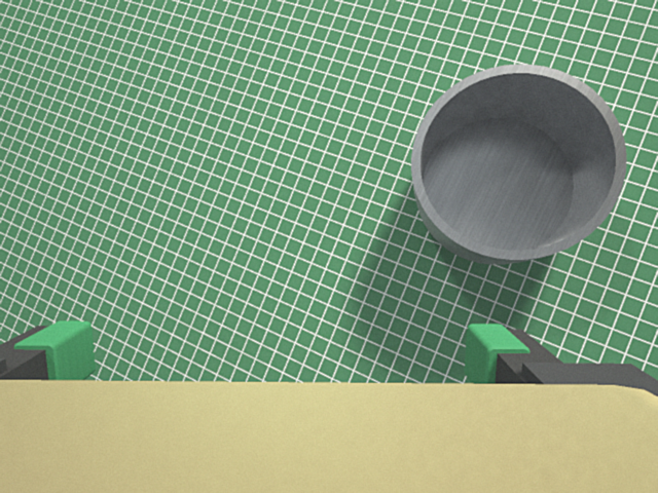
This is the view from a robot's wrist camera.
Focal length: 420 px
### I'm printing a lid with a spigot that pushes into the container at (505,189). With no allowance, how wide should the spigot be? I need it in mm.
71 mm

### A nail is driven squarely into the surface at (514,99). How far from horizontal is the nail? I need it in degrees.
2°

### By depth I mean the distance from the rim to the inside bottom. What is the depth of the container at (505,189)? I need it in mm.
41 mm

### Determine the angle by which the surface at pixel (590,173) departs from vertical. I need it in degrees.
2°

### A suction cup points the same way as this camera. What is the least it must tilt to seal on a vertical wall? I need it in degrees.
76°

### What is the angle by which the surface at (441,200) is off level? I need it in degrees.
0°

